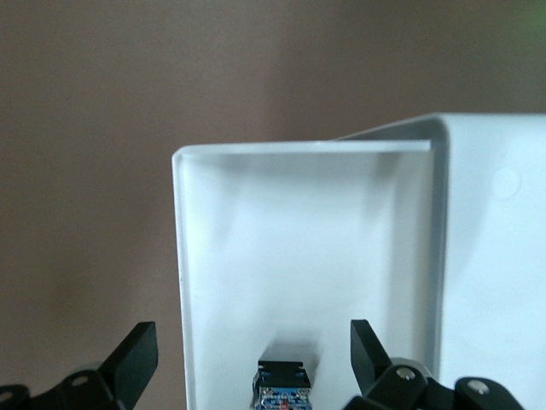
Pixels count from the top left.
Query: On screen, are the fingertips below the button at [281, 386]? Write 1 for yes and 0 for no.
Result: 0.
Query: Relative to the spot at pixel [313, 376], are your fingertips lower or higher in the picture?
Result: Higher.
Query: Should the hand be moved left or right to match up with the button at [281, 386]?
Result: Right.
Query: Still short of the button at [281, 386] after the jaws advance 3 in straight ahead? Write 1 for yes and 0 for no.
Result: 0
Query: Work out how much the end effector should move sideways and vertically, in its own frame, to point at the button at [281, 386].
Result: 0.6 in to the right and 2.2 in down.
